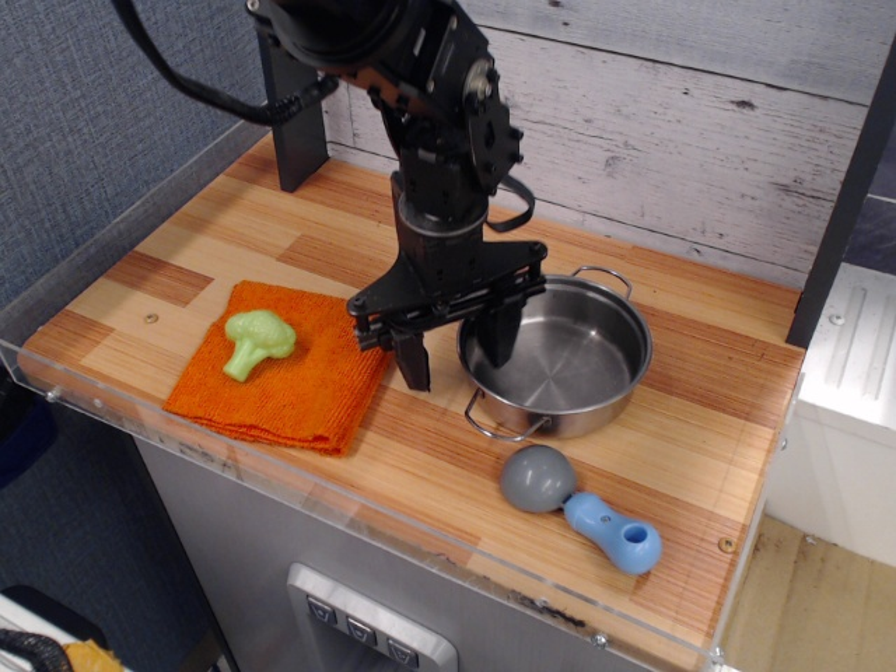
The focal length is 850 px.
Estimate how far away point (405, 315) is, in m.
0.410
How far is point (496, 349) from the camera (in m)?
0.448
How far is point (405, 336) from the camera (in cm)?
40.7
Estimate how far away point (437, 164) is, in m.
0.348
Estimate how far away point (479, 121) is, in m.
0.327
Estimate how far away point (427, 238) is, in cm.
36.9
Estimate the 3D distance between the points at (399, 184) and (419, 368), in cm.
9.4
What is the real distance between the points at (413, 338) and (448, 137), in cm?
10.2
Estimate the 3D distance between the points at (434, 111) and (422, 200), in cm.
6.2
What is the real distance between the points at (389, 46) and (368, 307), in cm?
16.5
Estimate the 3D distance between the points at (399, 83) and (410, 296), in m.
0.134
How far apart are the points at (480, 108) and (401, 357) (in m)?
0.139
